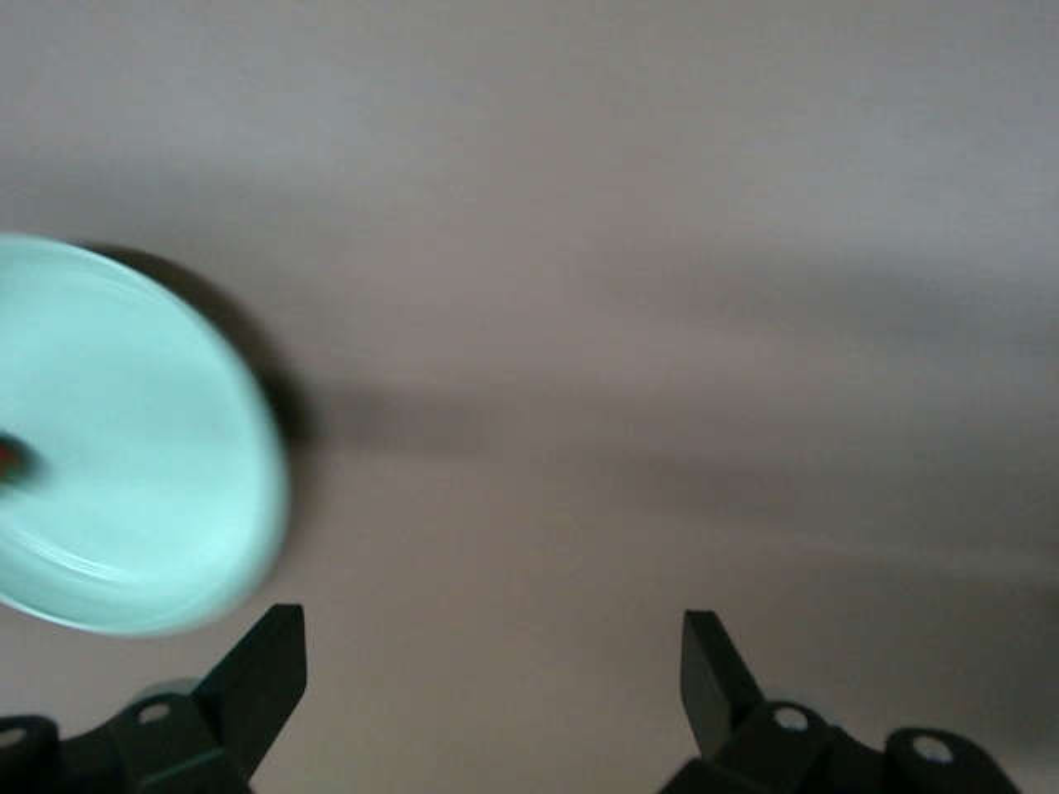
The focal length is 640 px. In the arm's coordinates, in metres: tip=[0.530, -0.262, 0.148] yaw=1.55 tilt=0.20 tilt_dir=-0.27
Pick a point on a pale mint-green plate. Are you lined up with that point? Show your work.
Pale mint-green plate: pixel (141, 525)
Spot straight below the gripper: (528, 444)
Error right in the picture ≈ -0.201 m
Error up in the picture ≈ -0.043 m
Picture right, in the arm's axes = (cos(yaw), sin(yaw)) = (cos(1.55), sin(1.55)) = (0.021, 1.000)
Picture up, in the arm's axes = (-sin(yaw), cos(yaw)) = (-1.000, 0.021)
Move = error right × picture right + error up × picture up = -0.201 × (0.021, 1.000) + (-0.043) × (-1.000, 0.021) = (0.039, -0.202) m
New position = tip + move = (0.530, -0.262) + (0.039, -0.202) = (0.569, -0.464) m
Distance to move = √(0.039² + (-0.202)²) = 0.206 m
Lined up (within 0.02 m)? 0.206 ≥ 0.02, so no
